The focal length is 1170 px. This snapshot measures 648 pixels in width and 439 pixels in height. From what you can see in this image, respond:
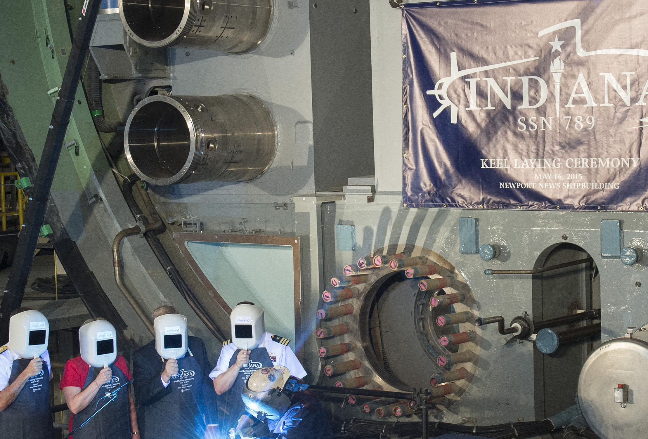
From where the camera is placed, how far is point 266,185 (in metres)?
10.00

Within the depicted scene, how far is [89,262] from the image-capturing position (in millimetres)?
10534

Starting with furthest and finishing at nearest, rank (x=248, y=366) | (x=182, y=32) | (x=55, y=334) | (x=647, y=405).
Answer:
(x=55, y=334), (x=182, y=32), (x=248, y=366), (x=647, y=405)

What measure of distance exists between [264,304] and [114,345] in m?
2.50

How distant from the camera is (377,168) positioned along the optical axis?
9.38m

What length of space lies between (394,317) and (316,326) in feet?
2.23

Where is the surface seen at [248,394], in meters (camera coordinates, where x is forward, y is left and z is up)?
(7.03, 0.45, -1.05)

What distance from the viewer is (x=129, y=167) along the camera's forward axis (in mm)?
10519

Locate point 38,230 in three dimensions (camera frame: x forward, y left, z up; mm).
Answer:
(9052, 2162, -89)

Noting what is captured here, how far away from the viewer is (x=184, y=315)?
9788 millimetres

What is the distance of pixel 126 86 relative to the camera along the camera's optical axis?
1080 cm

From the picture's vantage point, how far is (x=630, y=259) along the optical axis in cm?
801

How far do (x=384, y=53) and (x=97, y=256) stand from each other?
127 inches

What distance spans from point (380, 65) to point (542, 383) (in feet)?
9.14

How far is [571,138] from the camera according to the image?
8221 mm

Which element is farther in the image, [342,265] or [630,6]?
[342,265]

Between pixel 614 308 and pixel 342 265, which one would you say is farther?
pixel 342 265

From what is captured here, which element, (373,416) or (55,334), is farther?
(55,334)

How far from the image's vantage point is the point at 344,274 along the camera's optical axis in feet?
30.9

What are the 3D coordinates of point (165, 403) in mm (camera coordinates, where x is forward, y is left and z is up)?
(8455, 1133, -1319)

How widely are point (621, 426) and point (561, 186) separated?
2.26m

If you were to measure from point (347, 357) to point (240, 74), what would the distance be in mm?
2579

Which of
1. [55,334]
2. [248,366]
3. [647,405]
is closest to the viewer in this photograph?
[647,405]
